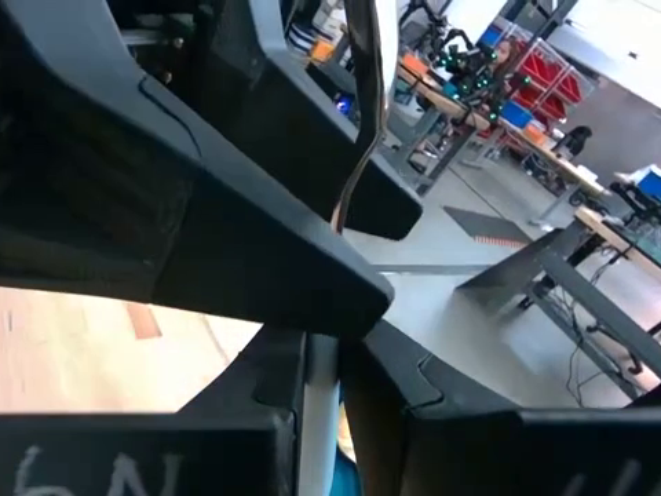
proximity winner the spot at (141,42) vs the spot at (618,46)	The spot at (141,42)
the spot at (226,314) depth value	0.072m
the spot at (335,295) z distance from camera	0.072m
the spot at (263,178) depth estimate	0.069m
